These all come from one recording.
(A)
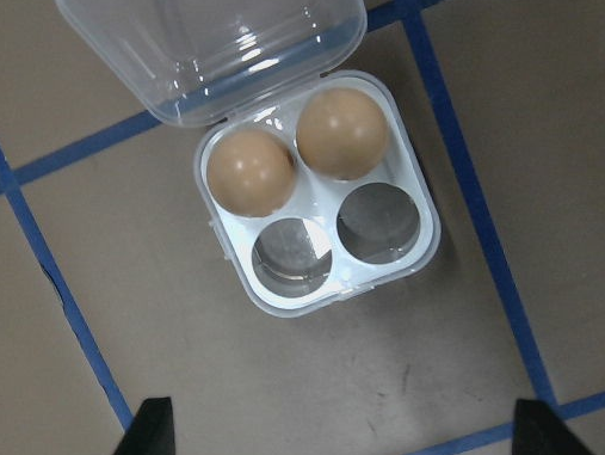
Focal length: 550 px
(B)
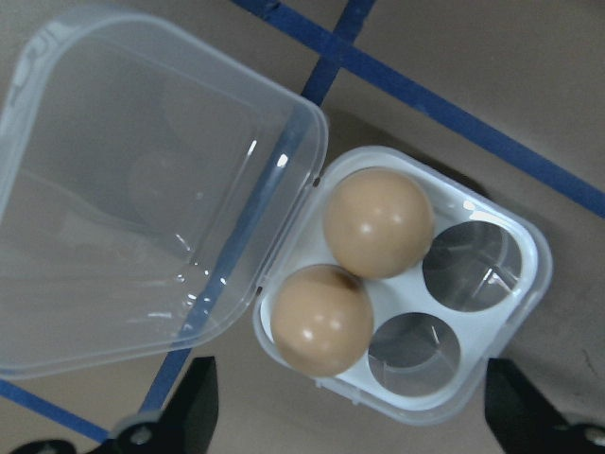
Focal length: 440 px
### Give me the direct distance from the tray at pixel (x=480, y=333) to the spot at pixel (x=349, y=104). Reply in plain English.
Straight line: 11.5 cm.

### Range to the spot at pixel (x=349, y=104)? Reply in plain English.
19.5 cm.

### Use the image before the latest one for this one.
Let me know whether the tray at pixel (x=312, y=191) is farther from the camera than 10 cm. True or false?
True.

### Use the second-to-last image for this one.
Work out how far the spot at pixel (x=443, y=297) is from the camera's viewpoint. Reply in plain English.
The depth is 30.7 cm.

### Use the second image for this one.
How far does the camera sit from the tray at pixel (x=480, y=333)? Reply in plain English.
It's roughly 18.9 cm from the lens.

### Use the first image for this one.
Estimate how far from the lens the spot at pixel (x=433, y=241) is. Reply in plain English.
About 26.7 cm from the camera.

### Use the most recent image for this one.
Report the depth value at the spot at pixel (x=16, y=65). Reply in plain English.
Maybe 18.8 cm.

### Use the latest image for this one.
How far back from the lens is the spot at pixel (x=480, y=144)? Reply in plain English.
Estimated at 19.8 cm.

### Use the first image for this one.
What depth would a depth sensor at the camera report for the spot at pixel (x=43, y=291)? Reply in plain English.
Somewhere near 32.2 cm.

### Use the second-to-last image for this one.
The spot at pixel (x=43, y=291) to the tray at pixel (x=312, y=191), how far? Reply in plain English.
Roughly 17.5 cm.

